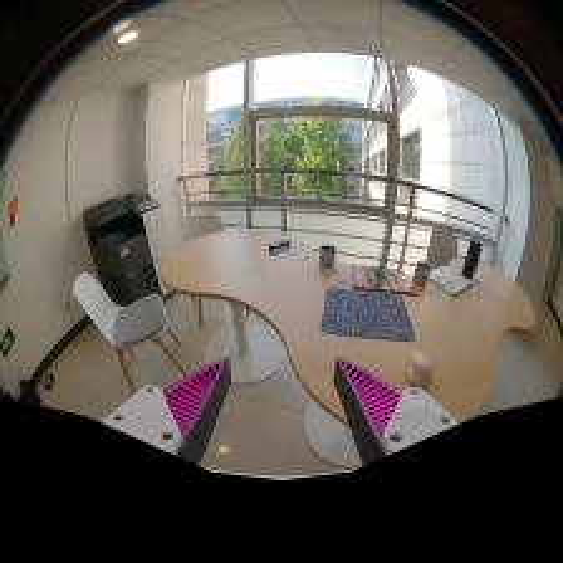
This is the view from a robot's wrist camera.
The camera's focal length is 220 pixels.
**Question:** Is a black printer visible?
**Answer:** yes

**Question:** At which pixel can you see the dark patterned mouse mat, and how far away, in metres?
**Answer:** (368,312), 0.68 m

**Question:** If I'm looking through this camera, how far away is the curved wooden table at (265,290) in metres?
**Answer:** Looks like 0.81 m.

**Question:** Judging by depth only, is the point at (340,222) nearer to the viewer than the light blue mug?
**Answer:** I'd need a view that shows the light blue mug, and this one doesn't.

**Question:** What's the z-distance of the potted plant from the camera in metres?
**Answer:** This photo doesn't show any potted plant.

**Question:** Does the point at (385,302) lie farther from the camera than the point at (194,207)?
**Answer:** no

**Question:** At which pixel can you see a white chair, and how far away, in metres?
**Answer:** (126,315), 1.09 m

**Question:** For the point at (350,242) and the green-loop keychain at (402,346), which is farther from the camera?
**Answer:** I don't see any green-loop keychain in this image.

